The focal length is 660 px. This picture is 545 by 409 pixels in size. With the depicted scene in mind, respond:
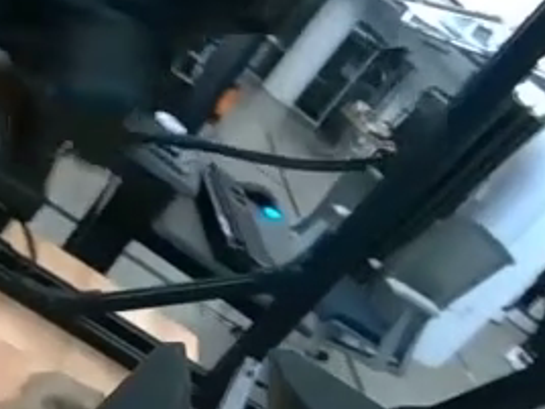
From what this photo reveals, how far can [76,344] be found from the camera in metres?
0.802

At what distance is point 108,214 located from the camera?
1094mm

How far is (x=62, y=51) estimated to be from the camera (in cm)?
28.4

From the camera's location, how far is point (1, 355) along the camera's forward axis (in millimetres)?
684

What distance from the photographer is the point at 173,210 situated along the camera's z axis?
116.8 cm

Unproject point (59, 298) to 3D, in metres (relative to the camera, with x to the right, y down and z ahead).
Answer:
(-0.263, 0.115, 0.782)

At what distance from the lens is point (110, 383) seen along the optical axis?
2.568 ft

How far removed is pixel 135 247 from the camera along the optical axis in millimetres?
1124

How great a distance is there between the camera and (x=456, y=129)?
774 mm

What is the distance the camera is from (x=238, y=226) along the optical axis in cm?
123.8
